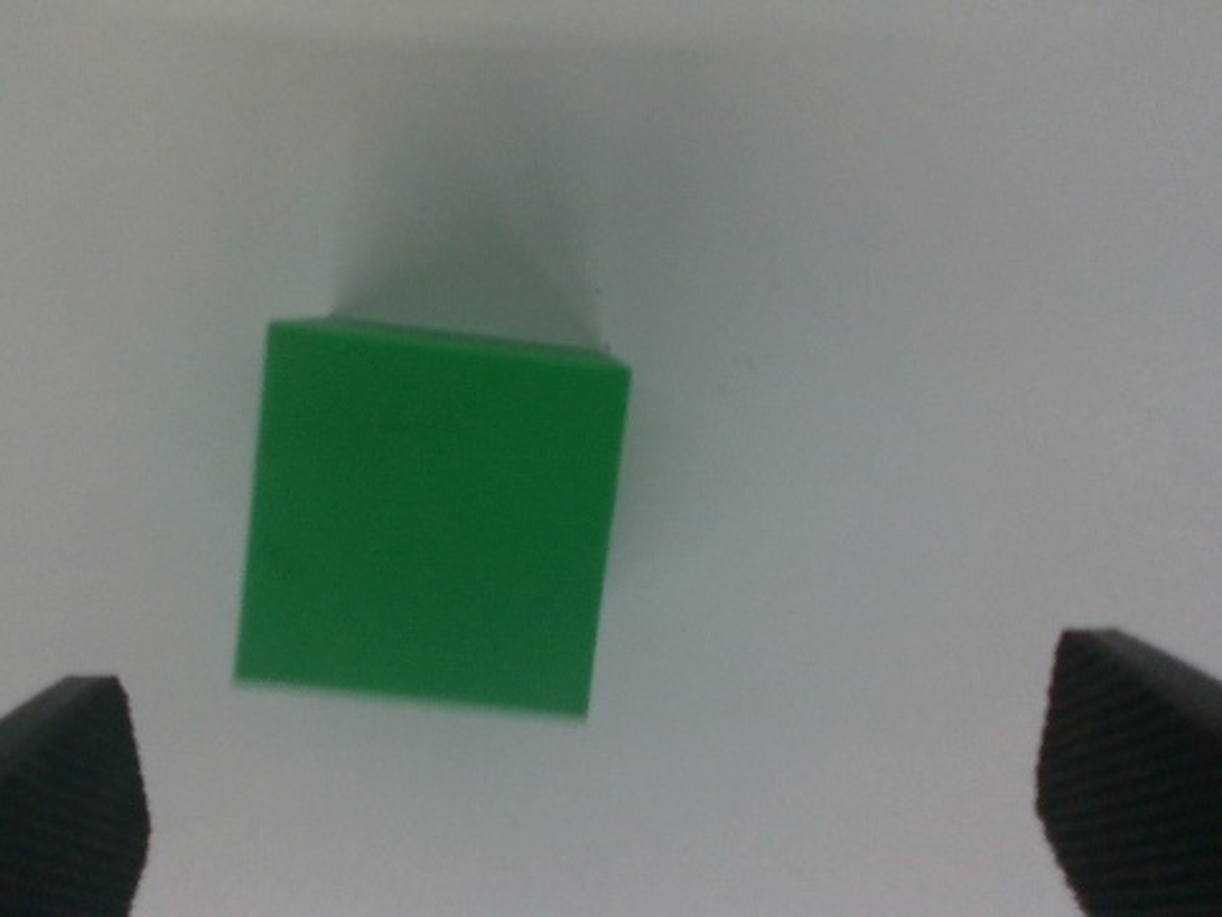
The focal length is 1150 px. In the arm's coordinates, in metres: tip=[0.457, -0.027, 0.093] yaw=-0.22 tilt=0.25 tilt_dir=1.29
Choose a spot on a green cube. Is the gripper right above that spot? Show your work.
Green cube: pixel (431, 518)
Where the gripper would land: (570, 629)
Error right in the image ≈ -0.018 m
Error up in the image ≈ 0.017 m
Image right, in the arm's axes = (cos(yaw), sin(yaw)) = (cos(-0.22), sin(-0.22)) = (0.976, -0.218)
Image up, in the arm's axes = (-sin(yaw), cos(yaw)) = (0.218, 0.976)
Move = error right × image right + error up × image up = -0.018 × (0.976, -0.218) + 0.017 × (0.218, 0.976) = (-0.014, 0.021) m
Target = tip + move = (0.457, -0.027) + (-0.014, 0.021) = (0.443, -0.006) m
Distance to move = √((-0.014)² + 0.021²) = 0.025 m
Lined up (within 0.02 m)? 0.025 ≥ 0.02, so no
